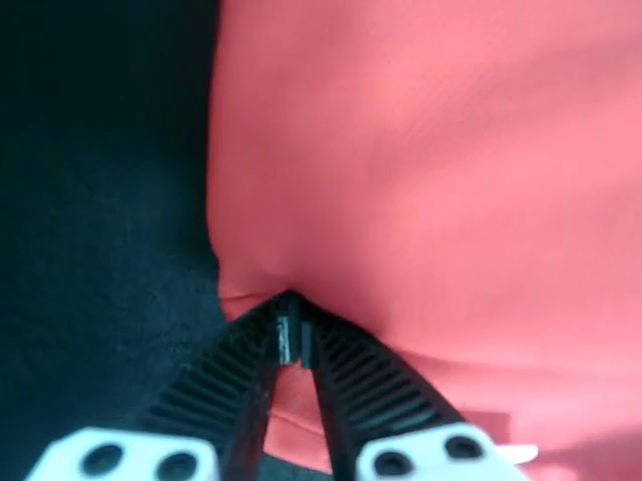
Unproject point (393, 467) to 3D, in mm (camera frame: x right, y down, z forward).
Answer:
(10, 38, 76)

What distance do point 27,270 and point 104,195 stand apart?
0.044m

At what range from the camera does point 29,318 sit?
0.573ft

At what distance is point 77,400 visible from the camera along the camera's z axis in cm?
18.7

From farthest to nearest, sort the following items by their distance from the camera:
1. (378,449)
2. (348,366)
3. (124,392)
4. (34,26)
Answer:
(124,392)
(34,26)
(348,366)
(378,449)

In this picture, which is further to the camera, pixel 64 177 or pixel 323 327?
pixel 64 177

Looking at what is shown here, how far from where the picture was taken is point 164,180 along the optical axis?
0.156m

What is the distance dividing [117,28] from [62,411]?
0.501 feet

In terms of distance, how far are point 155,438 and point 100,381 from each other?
0.126 meters

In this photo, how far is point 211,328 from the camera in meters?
0.174

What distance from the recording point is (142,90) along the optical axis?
146 mm

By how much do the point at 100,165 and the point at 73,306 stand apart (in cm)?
5.7

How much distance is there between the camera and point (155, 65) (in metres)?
0.143

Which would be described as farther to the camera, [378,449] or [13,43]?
[13,43]

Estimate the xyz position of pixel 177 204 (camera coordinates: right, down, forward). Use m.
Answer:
(-0.054, -0.013, 0.158)

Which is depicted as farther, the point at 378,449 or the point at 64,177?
the point at 64,177

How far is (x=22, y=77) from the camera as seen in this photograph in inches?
5.75

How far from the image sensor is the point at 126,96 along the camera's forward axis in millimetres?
147

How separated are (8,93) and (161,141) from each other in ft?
0.169

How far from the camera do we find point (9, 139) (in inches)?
6.02

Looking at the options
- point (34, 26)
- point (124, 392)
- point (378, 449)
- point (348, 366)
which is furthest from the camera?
point (124, 392)

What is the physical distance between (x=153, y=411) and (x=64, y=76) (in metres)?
0.116

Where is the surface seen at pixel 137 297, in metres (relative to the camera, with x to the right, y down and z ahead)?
(-0.073, 0.021, 0.170)
